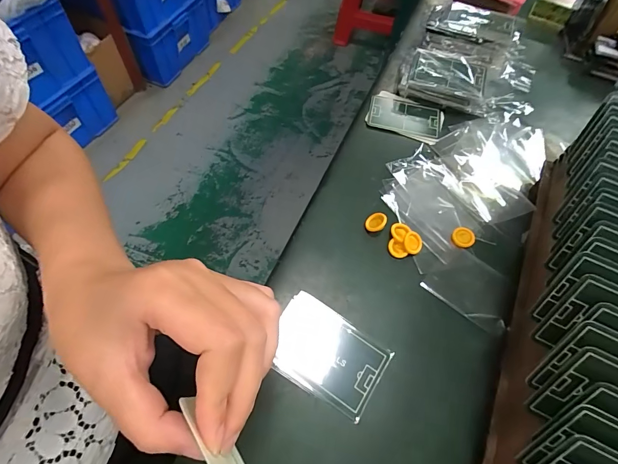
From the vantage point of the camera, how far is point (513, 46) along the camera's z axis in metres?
0.420

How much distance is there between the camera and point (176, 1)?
4.391 ft

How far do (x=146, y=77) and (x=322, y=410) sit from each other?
163.0 cm

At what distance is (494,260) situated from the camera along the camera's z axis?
313 mm

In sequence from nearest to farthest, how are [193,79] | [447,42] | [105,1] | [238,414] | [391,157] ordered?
[238,414], [391,157], [447,42], [105,1], [193,79]

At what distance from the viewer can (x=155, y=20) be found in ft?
4.204

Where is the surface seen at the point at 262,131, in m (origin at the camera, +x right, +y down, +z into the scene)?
(-0.192, -0.415, 1.405)

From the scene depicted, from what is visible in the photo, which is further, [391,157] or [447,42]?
[447,42]

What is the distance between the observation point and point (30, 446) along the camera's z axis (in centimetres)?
26.4

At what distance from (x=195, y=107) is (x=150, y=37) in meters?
0.292

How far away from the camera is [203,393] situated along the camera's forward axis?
13.9cm

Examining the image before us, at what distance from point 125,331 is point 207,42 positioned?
1.839m

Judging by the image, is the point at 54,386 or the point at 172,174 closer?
the point at 54,386

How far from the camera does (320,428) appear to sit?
23.8cm

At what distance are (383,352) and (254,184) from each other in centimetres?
108.9

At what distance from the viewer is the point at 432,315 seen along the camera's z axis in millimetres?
287

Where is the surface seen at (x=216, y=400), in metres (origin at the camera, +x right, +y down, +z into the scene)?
(-0.038, 0.069, 0.140)

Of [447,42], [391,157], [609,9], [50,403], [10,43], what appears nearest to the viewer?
[10,43]

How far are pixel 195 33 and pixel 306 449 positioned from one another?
179.5 centimetres

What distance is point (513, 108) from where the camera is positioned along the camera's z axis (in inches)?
16.09

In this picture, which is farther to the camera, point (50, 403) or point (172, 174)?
point (172, 174)

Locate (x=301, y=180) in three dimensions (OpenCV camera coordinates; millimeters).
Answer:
(-27, -192, 1265)

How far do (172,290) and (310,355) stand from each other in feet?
0.474
